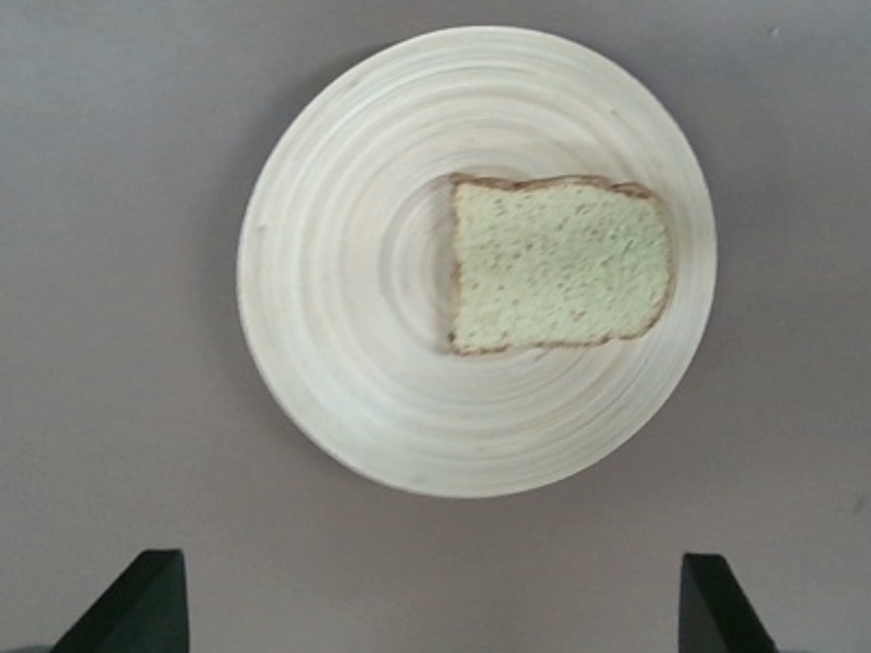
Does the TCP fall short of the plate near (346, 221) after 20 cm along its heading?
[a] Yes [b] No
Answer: a
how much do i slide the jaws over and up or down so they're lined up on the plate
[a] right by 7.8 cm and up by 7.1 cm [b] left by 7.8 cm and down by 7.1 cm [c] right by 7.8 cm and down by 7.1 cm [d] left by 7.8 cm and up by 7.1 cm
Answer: d
